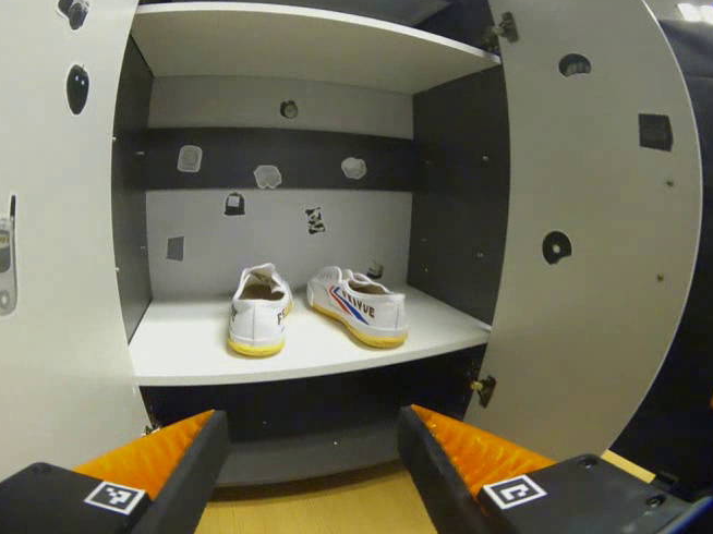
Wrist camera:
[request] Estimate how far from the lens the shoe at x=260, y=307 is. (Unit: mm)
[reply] around 371 mm
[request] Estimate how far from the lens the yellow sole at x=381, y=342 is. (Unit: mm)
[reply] around 385 mm
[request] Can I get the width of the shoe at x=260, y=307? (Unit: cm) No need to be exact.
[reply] around 6 cm
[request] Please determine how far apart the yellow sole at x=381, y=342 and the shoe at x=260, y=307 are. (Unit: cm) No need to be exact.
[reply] around 15 cm
